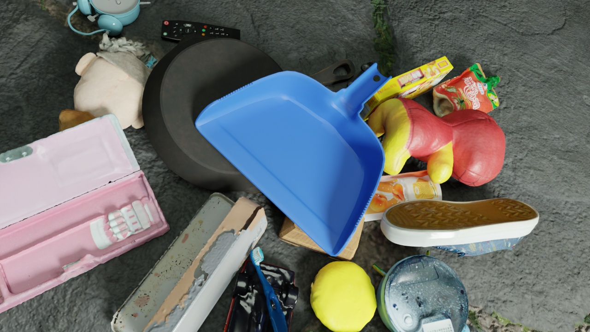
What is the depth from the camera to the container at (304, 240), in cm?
58.2
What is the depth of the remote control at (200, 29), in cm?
68.8
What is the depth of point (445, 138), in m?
0.585
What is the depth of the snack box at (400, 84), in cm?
68.3
